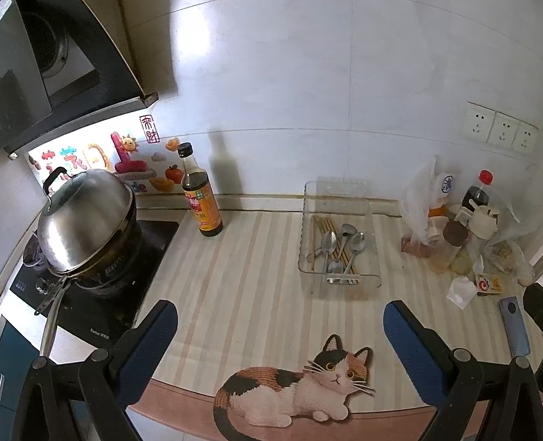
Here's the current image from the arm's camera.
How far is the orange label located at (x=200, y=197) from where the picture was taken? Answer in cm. 52.7
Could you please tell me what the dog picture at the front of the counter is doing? It's a cat, lying down.
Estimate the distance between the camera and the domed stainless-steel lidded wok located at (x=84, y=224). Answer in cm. 40.4
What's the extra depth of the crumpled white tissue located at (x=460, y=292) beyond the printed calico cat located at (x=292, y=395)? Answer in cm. 6.7
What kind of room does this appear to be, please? A kitchen.
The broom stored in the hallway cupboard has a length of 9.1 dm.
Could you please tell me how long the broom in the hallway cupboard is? 9.1 dm
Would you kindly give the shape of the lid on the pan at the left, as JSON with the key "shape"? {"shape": "round dome"}
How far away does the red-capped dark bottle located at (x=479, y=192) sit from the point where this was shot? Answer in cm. 39.3
